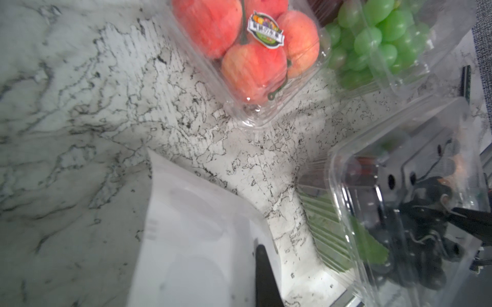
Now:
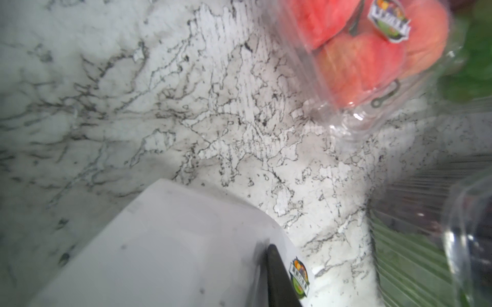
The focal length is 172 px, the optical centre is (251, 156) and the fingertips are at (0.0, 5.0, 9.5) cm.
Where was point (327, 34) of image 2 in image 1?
[221, 45]
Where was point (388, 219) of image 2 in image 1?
[314, 190]
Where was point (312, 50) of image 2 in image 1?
[214, 58]
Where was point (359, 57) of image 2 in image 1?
[247, 61]
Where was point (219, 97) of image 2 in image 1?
[138, 107]
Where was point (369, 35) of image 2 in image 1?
[252, 44]
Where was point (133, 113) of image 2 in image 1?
[42, 133]
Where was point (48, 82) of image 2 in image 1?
out of view
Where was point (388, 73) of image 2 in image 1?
[273, 71]
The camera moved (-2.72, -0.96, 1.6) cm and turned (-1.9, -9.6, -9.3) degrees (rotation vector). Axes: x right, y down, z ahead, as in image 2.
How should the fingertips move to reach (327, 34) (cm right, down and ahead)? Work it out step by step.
Same point in image 1: (221, 45)
Lens distortion: small
Without the rotation = (221, 45) rotated by (1.9, 9.6, 9.3) degrees = (269, 36)
Parallax in x = 269 - 327 = -58 px
Pixels from centre = 269 - 251 = 18 px
Depth = (focal length * move right - pixels from centre * move ahead) / parallax = (172 * (-2.72) - 18 * 1.6) / (-58) = (-467.84 - 28.8) / (-58) = -496.64 / (-58) = 8.6 cm
Right of the camera: about 3.8 cm
Down from the camera: about -5.7 cm
Offset = (right, down, depth) - fingertips = (3.8, -5.7, 8.6) - (0.0, 5.0, 9.5) = (3.8, -10.7, -0.9) cm
Between the fingers? no
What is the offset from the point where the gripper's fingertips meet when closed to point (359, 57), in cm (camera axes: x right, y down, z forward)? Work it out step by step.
Same point in image 1: (247, 61)
Lens distortion: small
Without the rotation = (247, 61) rotated by (1.9, 9.6, 9.3) degrees = (293, 55)
Parallax in x = 293 - 359 = -66 px
Pixels from centre = 293 - 251 = 42 px
Depth = (focal length * move right - pixels from centre * move ahead) / parallax = (172 * (-2.72) - 42 * 1.6) / (-66) = (-467.84 - 67.2) / (-66) = -535.04 / (-66) = 8.1 cm
Right of the camera: about 5.1 cm
Down from the camera: about -4.4 cm
Offset = (right, down, depth) - fingertips = (5.1, -4.4, 8.1) - (0.0, 5.0, 9.5) = (5.1, -9.4, -1.4) cm
Between the fingers? no
